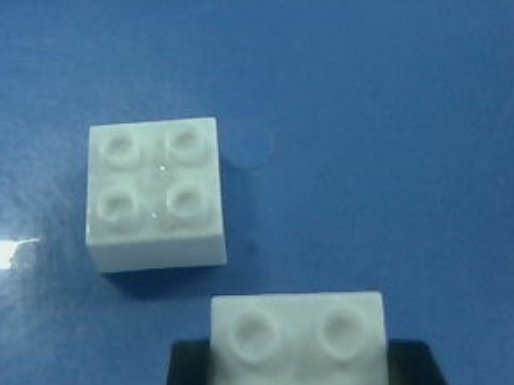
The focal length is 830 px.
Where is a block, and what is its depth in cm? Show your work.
Location: (153, 172)
Opposite edges: (146, 122), (157, 268)
Size in pixels = √((157 − 146)² + (268 − 122)²) = 146 px
Physical size ≈ 3.6 cm
Depth = focal length × physical size / size in pixels = 830 × 3.6 / 146 = 20.5 cm
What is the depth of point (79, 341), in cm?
19.9
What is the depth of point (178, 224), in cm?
19.3
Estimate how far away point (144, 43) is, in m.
0.25
